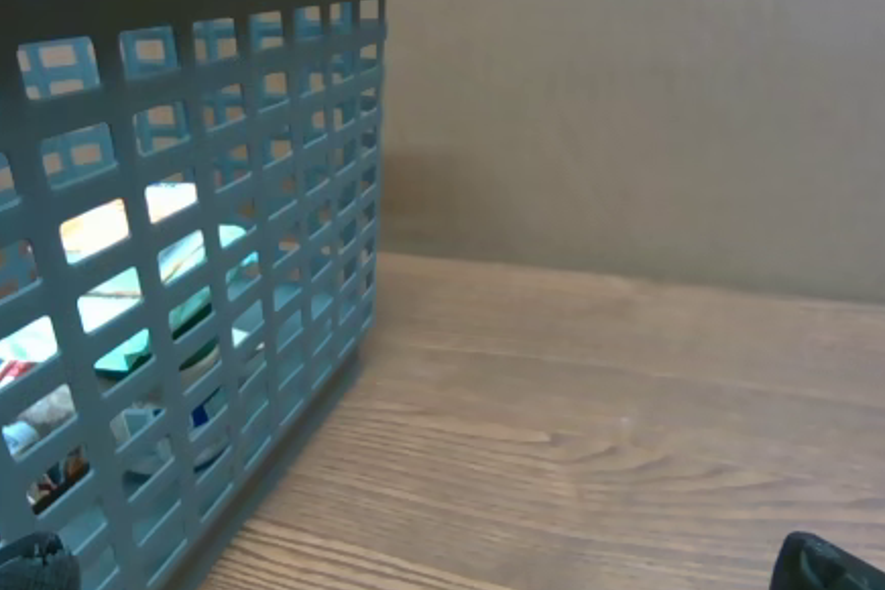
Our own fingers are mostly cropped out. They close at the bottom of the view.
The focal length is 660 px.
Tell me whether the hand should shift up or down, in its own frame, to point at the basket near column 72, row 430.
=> down
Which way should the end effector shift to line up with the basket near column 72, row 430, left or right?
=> left
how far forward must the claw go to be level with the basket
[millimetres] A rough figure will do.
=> 103mm
